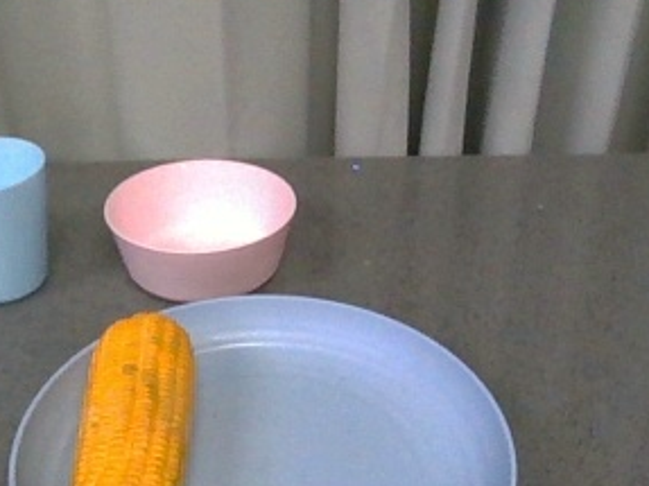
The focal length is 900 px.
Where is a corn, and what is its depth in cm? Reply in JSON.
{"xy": [130, 466], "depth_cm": 36.6}
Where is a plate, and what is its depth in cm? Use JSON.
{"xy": [351, 460], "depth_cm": 42.7}
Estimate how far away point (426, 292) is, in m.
0.557
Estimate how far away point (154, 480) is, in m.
0.367
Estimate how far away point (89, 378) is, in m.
0.428
